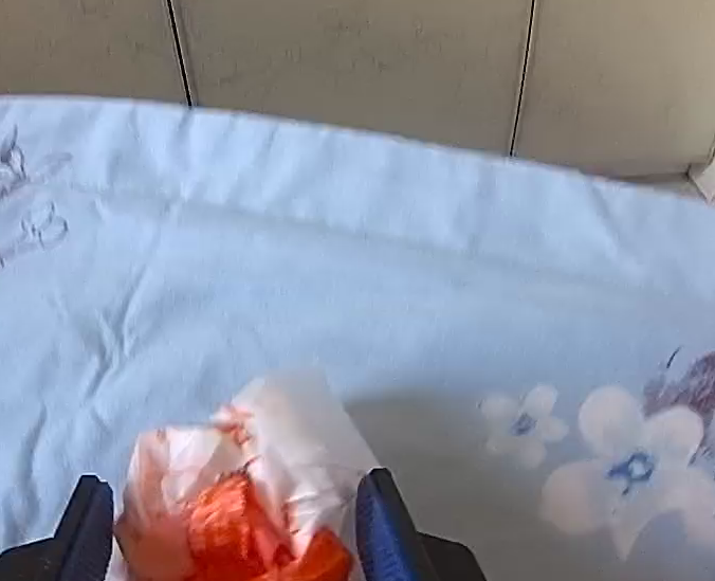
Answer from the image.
> How far off is the point at (x=574, y=22) from whoever took this picture?
A: 474.9 cm B: 70.6 cm C: 133.3 cm D: 251.6 cm
B
> Not the pixel distance, the real one: how far is the point at (x=23, y=326) from the point at (x=574, y=22)?
A: 33.6 cm B: 15.6 cm C: 72.3 cm
C
> Depth estimate for the point at (x=88, y=65), please.
A: 61.8 cm B: 32.6 cm
A
> What's the camera's distance to the point at (x=238, y=529)?
A: 10.4 cm B: 6.3 cm
A
